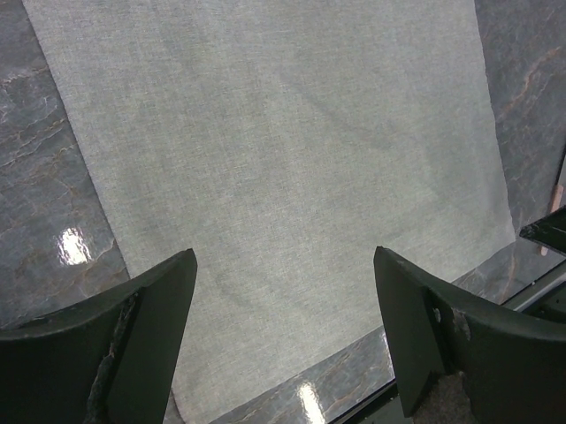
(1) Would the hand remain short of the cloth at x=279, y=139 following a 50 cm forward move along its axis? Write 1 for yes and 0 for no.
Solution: 0
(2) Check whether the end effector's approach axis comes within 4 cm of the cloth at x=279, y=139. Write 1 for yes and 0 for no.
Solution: 0
